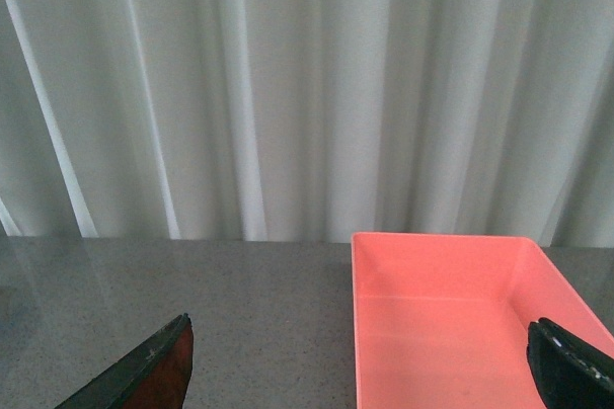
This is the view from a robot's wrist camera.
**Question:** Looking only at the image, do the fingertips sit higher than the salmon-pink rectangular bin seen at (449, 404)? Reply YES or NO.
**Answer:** YES

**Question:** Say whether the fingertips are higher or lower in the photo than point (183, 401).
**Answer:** higher

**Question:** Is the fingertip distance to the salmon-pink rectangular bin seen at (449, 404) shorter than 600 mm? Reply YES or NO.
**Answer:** YES

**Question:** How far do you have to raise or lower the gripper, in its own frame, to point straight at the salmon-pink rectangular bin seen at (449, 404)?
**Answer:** down by 305 mm

